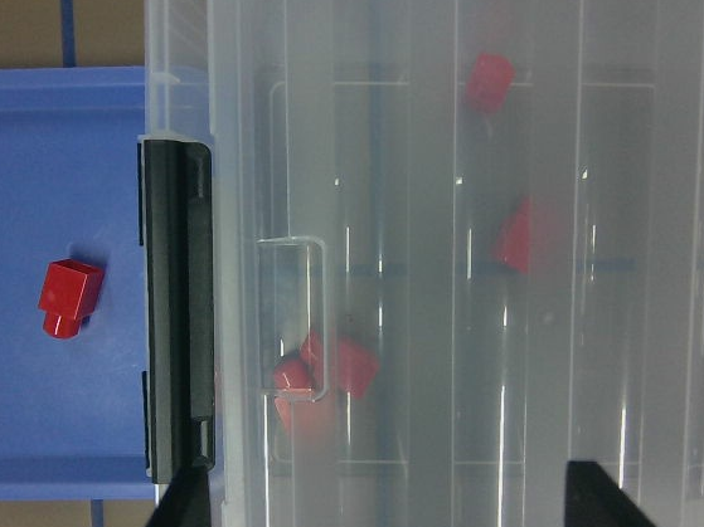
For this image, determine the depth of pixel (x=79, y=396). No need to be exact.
46 cm

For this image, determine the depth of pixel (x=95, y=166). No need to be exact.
44 cm

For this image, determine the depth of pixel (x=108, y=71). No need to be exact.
41 cm

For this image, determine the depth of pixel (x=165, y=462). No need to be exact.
27 cm

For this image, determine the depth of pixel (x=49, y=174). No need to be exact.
44 cm

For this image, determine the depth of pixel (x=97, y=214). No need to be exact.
45 cm

